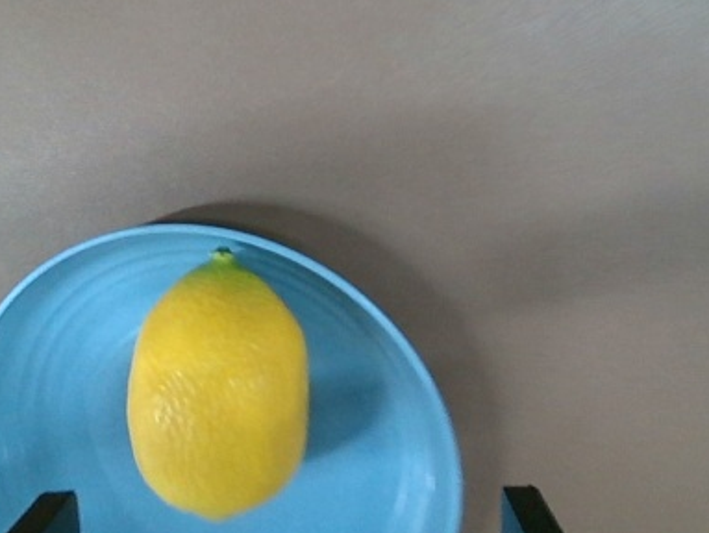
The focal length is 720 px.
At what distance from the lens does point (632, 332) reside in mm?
271

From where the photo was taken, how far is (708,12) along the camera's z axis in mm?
240

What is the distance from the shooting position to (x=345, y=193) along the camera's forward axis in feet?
0.902

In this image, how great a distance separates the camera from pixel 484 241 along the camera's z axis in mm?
271

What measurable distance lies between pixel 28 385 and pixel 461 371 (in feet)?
0.594

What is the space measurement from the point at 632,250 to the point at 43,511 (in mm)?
211

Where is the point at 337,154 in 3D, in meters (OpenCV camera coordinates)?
(-0.006, -0.043, 0.271)

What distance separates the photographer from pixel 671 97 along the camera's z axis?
24.9 centimetres

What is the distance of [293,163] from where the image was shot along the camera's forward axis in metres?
0.275

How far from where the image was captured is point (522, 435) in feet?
0.944

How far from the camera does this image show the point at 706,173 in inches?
9.96

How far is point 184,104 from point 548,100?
13.8 centimetres

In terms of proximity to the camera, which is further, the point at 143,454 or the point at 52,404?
the point at 52,404

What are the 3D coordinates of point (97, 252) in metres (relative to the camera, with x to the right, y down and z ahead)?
(-0.100, -0.006, 0.277)

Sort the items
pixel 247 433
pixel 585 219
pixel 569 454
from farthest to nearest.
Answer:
pixel 569 454, pixel 585 219, pixel 247 433

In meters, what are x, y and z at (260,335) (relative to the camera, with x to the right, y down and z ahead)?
(-0.032, 0.023, 0.242)

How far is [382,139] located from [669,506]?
0.182 metres

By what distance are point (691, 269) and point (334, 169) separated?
0.136m

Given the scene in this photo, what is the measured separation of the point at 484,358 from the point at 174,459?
0.122 meters

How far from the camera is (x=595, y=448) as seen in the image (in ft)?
0.933

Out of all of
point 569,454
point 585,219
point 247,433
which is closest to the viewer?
point 247,433

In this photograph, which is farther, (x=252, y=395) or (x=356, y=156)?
(x=356, y=156)

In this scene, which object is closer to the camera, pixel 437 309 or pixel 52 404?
pixel 437 309
